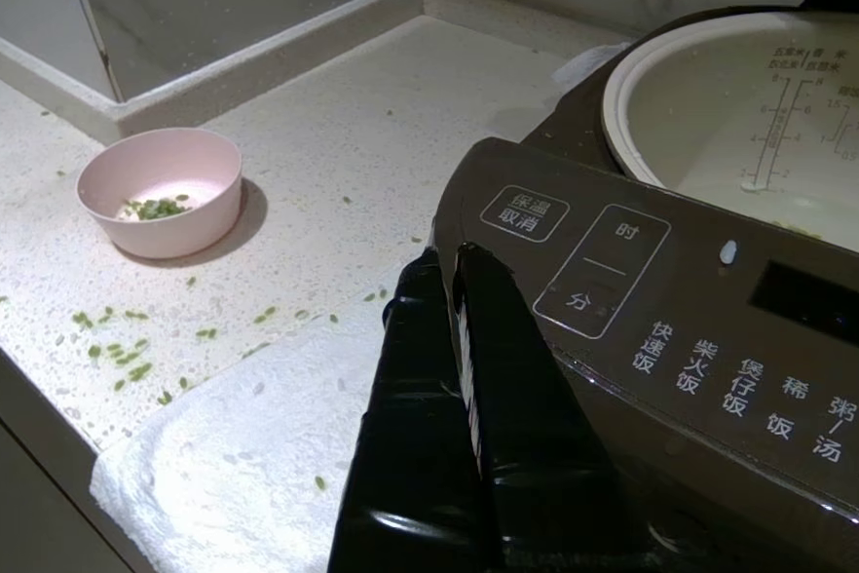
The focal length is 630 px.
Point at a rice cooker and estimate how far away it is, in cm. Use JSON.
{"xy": [789, 193], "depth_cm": 38.0}
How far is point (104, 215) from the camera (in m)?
0.47
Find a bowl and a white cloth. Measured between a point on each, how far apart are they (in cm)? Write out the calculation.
Bowl: pixel (169, 164), depth ≈ 50.4 cm
White cloth: pixel (205, 482), depth ≈ 32.7 cm
Gap across the image ≈ 22.2 cm
Depth gap = 50.4 - 32.7 = 17.7 cm
Straight-line distance = sqrt(gap across the image^2 + depth gap^2) = sqrt(22.2^2 + 17.7^2) = 28.4 cm
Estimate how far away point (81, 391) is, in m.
0.38
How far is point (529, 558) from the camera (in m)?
0.07
